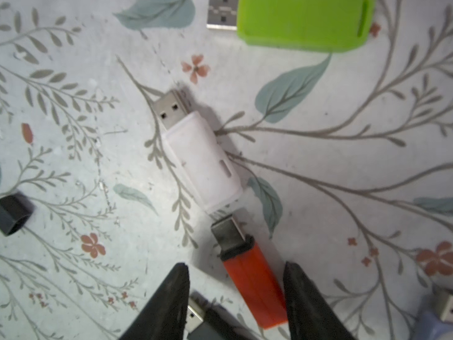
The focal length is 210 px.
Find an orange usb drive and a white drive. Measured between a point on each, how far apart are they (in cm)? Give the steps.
Orange usb drive: at (251, 286), depth ≈ 9.3 cm
White drive: at (201, 160), depth ≈ 8.5 cm
Offset across the image ≈ 5.7 cm
Depth offset = 9.3 - 8.5 = 0.8 cm
Distance = √(offset across the image² + depth offset²) = √(5.7² + 0.8²) = 5.8 cm
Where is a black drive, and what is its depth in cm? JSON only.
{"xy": [208, 327], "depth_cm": 10.3}
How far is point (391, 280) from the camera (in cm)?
9.1
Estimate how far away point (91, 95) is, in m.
0.096
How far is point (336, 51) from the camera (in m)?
0.076
